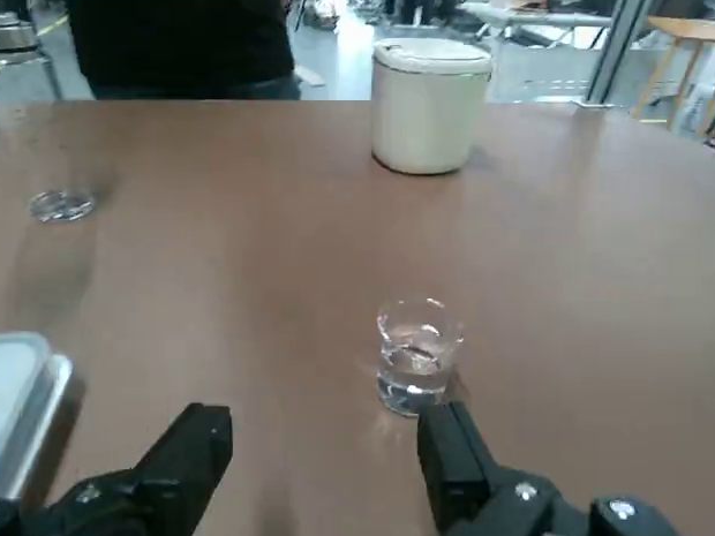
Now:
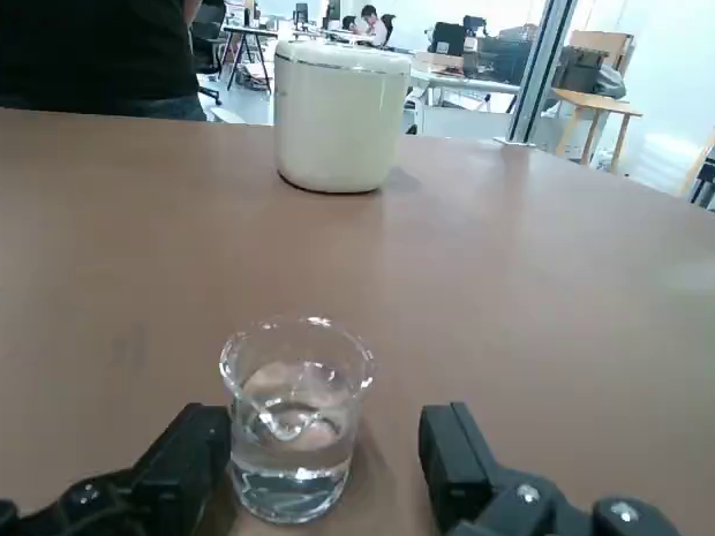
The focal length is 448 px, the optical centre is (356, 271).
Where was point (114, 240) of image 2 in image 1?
[264, 224]
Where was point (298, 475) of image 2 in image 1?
[419, 386]
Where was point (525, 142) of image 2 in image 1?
[603, 102]
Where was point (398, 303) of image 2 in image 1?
[475, 276]
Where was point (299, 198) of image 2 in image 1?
[392, 181]
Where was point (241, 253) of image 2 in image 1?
[355, 233]
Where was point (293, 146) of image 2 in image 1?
[387, 137]
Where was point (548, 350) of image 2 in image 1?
[589, 315]
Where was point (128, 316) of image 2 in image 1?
[290, 284]
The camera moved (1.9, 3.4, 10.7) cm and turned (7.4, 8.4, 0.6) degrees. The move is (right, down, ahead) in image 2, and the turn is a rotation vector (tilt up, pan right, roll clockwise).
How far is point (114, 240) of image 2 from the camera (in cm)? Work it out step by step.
In image 1: (264, 224)
Lens distortion: small
Without the rotation = (264, 224) rotated by (-7.4, -8.4, -0.6) degrees = (193, 283)
Disparity in x = 193 - 114 = 79 px
Pixels from centre = 193 - 356 = -163 px
Depth = (focal length × move right - pixels from centre × move ahead) / disparity = (448 × 1.9 - (-163) × 10.7) / 79 = (851.2 - (-1744.1)) / 79 = 2595.3 / 79 = 32.9 cm
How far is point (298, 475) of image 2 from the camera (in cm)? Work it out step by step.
In image 1: (419, 386)
Lens distortion: small
Without the rotation = (419, 386) rotated by (-7.4, -8.4, -0.6) degrees = (356, 448)
Disparity in x = 356 - 298 = 58 px
Pixels from centre = 356 - 356 = 0 px
Depth = (focal length × move right - pixels from centre × move ahead) / disparity = (448 × 1.9 - 0 × 10.7) / 58 = (851.2 - 0) / 58 = 851.2 / 58 = 14.7 cm
